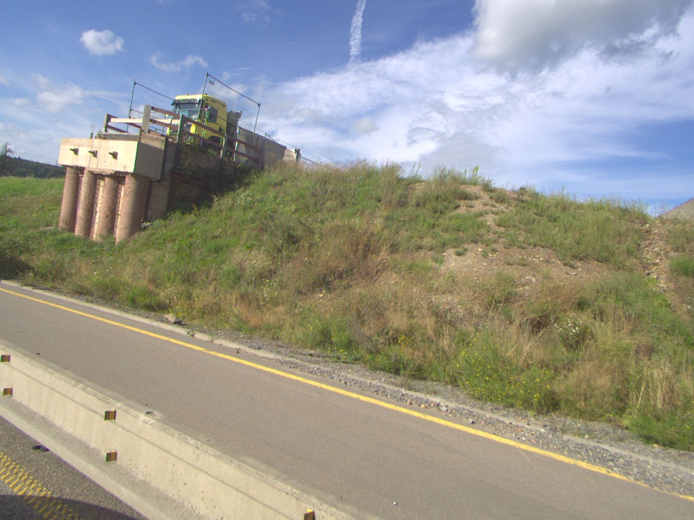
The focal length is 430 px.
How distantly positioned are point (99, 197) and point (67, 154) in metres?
2.80

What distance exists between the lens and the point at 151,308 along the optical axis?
10412 millimetres

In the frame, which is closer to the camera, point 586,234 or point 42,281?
point 42,281

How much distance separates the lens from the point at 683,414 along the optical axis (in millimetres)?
5469

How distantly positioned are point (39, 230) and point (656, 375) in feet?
76.9

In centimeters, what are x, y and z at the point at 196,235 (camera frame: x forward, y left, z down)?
(1590, 561, -85)

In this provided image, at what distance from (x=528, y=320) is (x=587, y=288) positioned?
6.44ft

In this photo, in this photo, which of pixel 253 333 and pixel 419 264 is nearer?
pixel 253 333

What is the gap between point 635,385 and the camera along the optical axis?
231 inches

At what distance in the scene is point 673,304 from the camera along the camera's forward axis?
1106 cm

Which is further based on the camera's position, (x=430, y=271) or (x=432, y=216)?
(x=432, y=216)

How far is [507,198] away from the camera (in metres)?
15.1

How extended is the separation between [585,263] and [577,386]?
7.22 metres

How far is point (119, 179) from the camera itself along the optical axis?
59.7 feet

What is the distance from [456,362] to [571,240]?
335 inches

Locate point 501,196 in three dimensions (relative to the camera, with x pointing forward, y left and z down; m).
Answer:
(15.13, -5.41, -2.14)

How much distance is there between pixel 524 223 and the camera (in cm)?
1344

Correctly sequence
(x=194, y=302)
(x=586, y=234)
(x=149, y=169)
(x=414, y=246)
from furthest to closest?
(x=149, y=169), (x=586, y=234), (x=414, y=246), (x=194, y=302)

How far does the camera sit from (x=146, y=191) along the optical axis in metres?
17.7

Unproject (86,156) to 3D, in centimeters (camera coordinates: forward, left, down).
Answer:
(1883, 1150, -438)

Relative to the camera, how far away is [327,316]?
7.84m

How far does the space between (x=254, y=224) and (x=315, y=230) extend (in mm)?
3276

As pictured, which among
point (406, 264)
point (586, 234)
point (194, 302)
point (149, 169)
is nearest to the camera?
point (194, 302)
